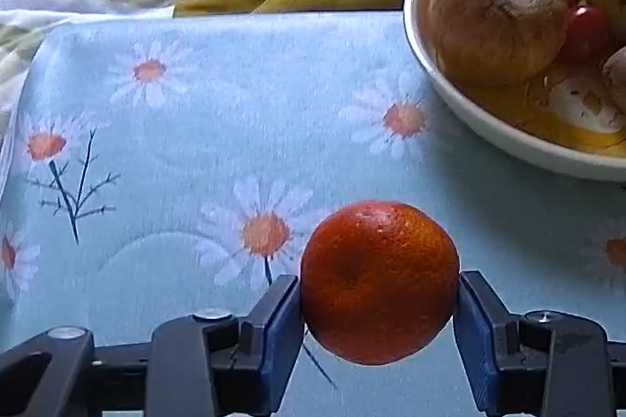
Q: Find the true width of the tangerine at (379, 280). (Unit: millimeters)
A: About 34 mm
